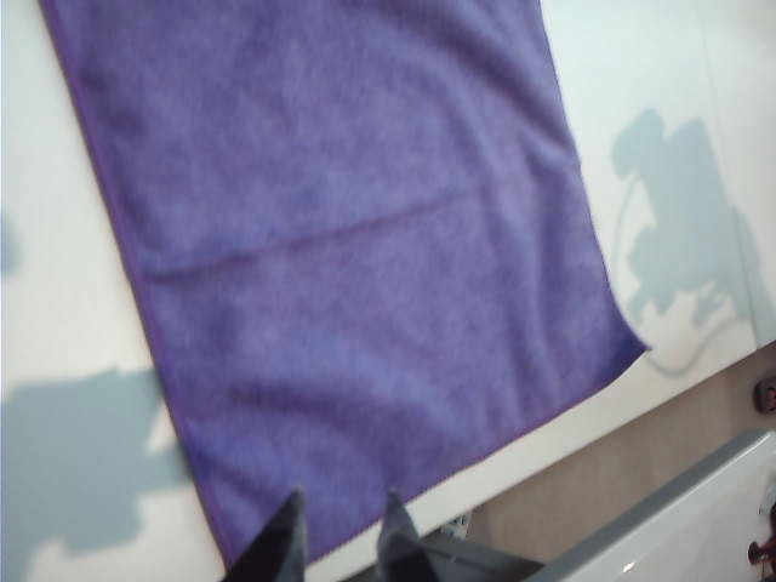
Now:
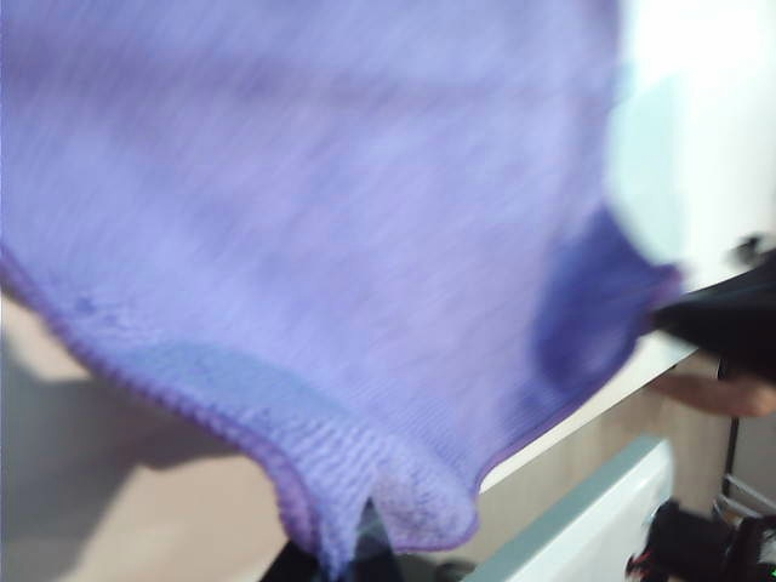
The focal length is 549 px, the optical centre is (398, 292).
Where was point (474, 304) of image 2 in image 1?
[485, 330]
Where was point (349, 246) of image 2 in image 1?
[374, 307]
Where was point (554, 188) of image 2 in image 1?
[541, 233]
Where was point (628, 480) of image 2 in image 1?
[726, 472]
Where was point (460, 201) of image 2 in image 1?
[454, 262]
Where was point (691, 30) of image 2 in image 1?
[660, 74]
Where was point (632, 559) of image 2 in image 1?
[751, 550]
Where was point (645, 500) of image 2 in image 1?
[752, 490]
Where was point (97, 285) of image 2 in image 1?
[234, 352]
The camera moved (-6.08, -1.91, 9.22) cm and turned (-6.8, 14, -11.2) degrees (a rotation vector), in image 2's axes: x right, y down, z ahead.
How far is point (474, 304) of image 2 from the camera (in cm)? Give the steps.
Match in image 1: (485, 330)
Lens distortion: small
Corrected for the turn = (485, 330) rotated by (6.8, -14, 11.2) degrees = (348, 268)
Shift in x = 348 - 474 = -126 px
Pixels from centre = 348 - 398 = -50 px
Depth = (focal length * move right - pixels from centre * move ahead) / shift = (549 * (-6.08) - (-50) * 9.22) / (-126) = (-3337.92 - (-461)) / (-126) = -2876.92 / (-126) = 22.8 cm
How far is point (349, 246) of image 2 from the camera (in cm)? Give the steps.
Match in image 1: (374, 307)
Lens distortion: small
Corrected for the turn = (374, 307) rotated by (6.8, -14, 11.2) degrees = (240, 222)
Shift in x = 240 - 349 = -109 px
Pixels from centre = 240 - 398 = -158 px
Depth = (focal length * move right - pixels from centre * move ahead) / shift = (549 * (-6.08) - (-158) * 9.22) / (-109) = (-3337.92 - (-1456.76)) / (-109) = -1881.16 / (-109) = 17.3 cm
